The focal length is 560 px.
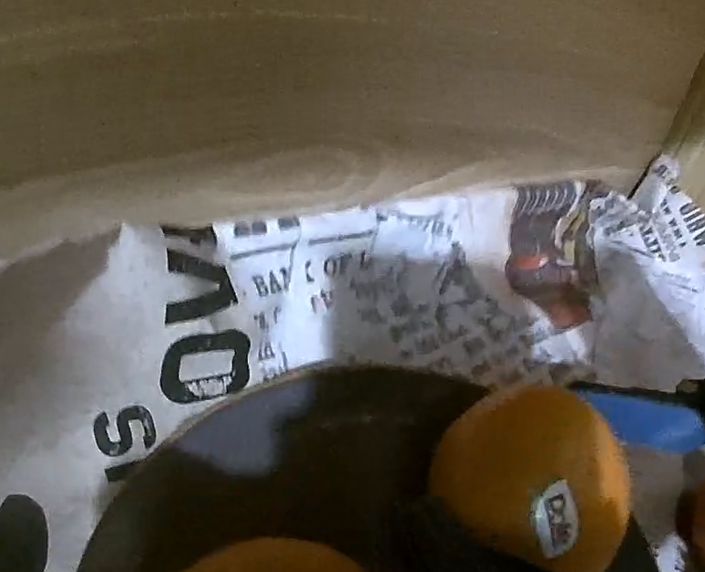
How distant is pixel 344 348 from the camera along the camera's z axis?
241 millimetres

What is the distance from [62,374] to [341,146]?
142mm

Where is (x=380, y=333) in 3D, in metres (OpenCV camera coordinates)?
(0.013, 0.021, 0.251)

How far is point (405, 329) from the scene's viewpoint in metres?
0.257

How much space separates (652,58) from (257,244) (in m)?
0.269

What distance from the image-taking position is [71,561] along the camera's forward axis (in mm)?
140

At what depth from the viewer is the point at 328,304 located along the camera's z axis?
248mm

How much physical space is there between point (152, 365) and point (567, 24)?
24.6cm

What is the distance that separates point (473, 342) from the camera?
0.263m

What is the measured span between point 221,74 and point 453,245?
0.498 ft

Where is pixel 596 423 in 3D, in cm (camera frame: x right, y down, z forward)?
(7.4, 3.7, 15.1)

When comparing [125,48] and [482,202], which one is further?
[482,202]

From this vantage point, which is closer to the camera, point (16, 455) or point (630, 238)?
point (16, 455)

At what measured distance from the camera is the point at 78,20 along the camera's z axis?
141 millimetres

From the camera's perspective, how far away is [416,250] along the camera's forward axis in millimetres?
275

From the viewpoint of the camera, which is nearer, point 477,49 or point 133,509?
point 133,509

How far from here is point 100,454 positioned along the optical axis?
0.162 m

